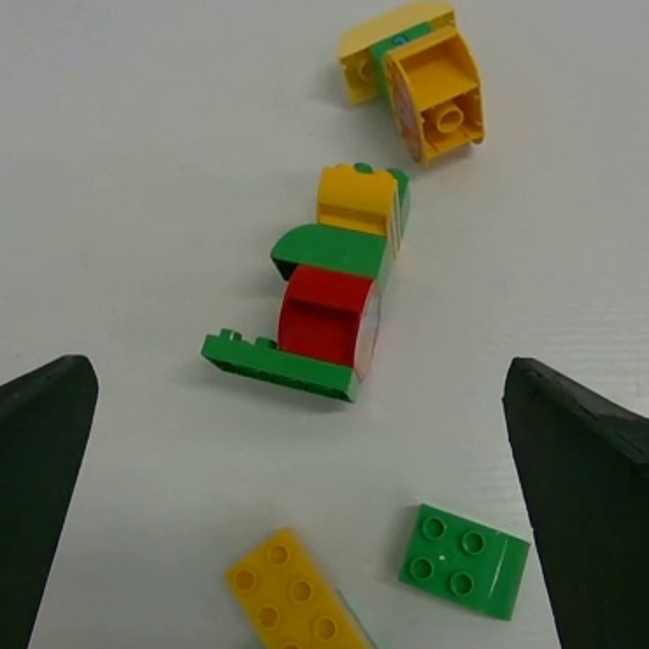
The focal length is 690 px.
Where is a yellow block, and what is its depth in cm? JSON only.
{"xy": [435, 13], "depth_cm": 33.6}
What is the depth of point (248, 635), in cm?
28.7
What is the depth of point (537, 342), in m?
0.31
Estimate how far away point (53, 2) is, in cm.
42.2
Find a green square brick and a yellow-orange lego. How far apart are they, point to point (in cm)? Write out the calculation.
Green square brick: pixel (460, 558), depth ≈ 26.8 cm
Yellow-orange lego: pixel (314, 641), depth ≈ 25.8 cm
Difference across the image ≈ 6.3 cm
Depth difference = 26.8 - 25.8 = 1.0 cm
Distance = √(difference across the image² + depth difference²) = √(6.3² + 1.0²) = 6.4 cm
